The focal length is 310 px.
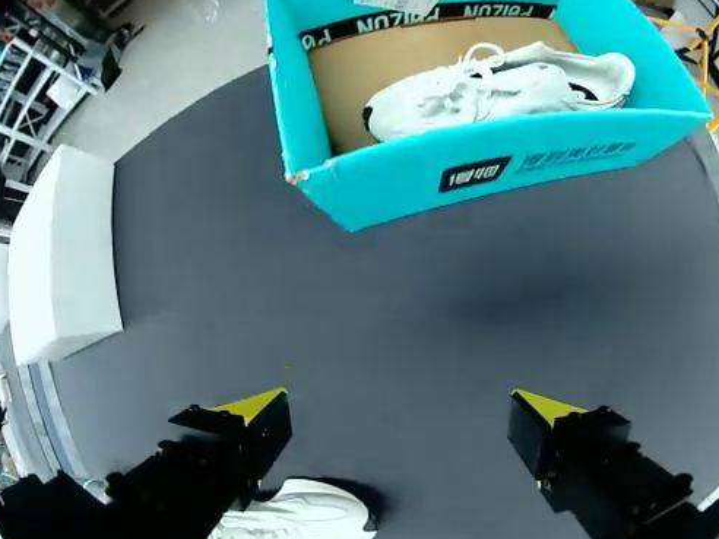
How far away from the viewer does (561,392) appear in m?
0.264

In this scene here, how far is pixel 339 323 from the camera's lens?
12.44 inches

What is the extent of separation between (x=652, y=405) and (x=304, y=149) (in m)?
0.493

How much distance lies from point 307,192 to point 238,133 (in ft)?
0.829

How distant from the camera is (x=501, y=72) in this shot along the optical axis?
0.737 ft

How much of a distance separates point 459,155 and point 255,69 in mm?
372

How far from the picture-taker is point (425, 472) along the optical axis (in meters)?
0.284

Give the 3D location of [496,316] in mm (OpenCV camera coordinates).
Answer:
(138, 47, 287)

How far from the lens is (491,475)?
0.269 metres

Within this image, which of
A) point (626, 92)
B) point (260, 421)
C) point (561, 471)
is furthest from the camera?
point (626, 92)

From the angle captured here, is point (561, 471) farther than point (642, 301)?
No

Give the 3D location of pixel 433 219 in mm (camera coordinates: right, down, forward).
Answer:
(75, -52, 308)

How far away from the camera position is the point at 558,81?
19.7 centimetres

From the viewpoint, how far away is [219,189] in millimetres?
360

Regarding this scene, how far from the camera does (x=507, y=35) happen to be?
0.305 m

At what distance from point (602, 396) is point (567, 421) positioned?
31.0cm

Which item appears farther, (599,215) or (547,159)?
(599,215)

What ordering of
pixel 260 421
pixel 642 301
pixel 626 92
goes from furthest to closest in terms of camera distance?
pixel 642 301, pixel 626 92, pixel 260 421

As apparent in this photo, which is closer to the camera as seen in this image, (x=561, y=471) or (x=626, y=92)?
(x=561, y=471)

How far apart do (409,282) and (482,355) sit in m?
0.107

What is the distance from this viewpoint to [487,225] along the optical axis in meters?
0.297

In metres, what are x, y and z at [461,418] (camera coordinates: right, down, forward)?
(0.104, 0.158, 0.284)

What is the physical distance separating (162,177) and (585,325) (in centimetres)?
59.7
